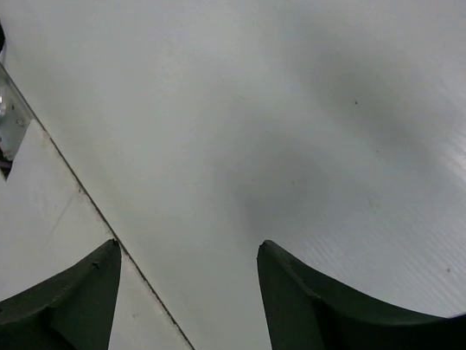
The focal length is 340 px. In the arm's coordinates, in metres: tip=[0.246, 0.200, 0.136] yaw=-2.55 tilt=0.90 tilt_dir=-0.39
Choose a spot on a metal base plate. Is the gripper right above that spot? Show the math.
Metal base plate: at (8, 128)
Where the gripper would land: (298, 201)
Error right in the image ≈ -0.415 m
Error up in the image ≈ 0.071 m
Image right, in the arm's axes = (cos(yaw), sin(yaw)) = (cos(-2.55), sin(-2.55)) = (-0.830, -0.558)
Image up, in the arm's axes = (-sin(yaw), cos(yaw)) = (0.558, -0.830)
Move = error right × image right + error up × image up = -0.415 × (-0.830, -0.558) + 0.071 × (0.558, -0.830) = (0.384, 0.173) m
Goal = tip + move = (0.246, 0.200) + (0.384, 0.173) = (0.630, 0.373) m
Distance to move = √(0.384² + 0.173²) = 0.421 m
Lined up (within 0.02 m)? 0.421 ≥ 0.02, so no
